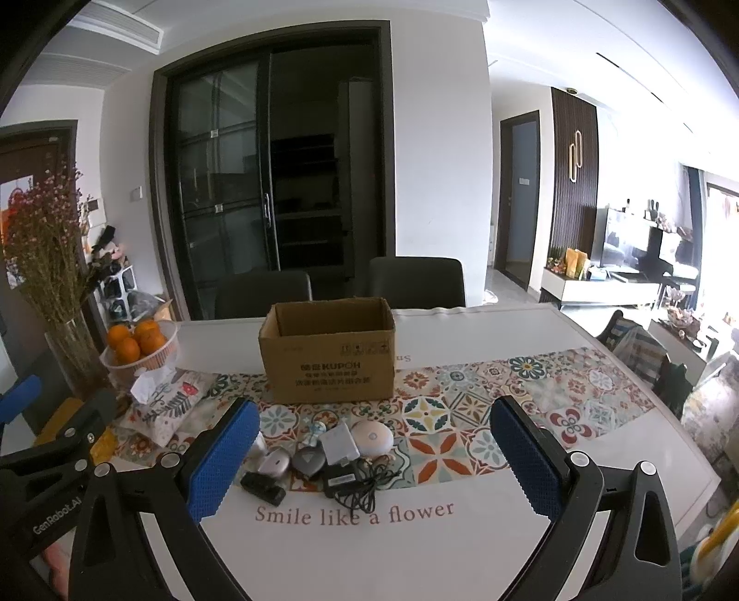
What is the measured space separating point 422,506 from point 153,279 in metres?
2.108

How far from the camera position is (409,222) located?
61.44 inches

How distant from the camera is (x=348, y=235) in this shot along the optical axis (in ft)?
5.917

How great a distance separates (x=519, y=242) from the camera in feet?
11.227

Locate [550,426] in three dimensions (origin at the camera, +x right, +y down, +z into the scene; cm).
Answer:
(32.9, 20.1, 42.7)

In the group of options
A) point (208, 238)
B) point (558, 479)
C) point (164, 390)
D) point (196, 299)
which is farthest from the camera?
point (196, 299)

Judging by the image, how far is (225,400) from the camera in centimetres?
51.8

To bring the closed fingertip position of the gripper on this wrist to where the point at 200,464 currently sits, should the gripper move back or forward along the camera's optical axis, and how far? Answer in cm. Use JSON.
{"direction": "back", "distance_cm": 6.4}

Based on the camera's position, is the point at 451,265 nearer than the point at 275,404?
No

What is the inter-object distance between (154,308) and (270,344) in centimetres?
168.0

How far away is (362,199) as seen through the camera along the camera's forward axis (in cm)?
169.2

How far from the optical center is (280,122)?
147.3 centimetres

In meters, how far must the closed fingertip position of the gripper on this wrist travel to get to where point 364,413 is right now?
0.395

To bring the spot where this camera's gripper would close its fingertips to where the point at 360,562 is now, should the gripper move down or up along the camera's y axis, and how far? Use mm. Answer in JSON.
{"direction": "down", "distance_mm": 262}

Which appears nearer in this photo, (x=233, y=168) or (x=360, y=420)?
(x=360, y=420)

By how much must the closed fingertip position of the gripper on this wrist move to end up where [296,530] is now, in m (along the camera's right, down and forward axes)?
(-0.103, 0.245, 0.161)

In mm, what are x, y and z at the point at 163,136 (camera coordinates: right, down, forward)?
(-1379, -1193, 1185)

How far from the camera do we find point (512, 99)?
2.384 metres

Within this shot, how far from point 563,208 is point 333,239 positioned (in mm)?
2285

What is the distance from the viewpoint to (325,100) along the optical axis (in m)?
1.427

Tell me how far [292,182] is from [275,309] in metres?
1.447

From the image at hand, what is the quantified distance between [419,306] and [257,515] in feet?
2.836

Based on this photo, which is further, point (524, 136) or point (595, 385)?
point (524, 136)

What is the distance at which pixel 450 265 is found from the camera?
102.4 cm

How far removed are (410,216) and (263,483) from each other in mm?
1507

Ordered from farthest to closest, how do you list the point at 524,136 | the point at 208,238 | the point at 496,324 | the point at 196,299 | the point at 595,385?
the point at 524,136 → the point at 196,299 → the point at 208,238 → the point at 496,324 → the point at 595,385

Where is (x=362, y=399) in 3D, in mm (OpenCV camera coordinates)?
(-21, 153, 524)
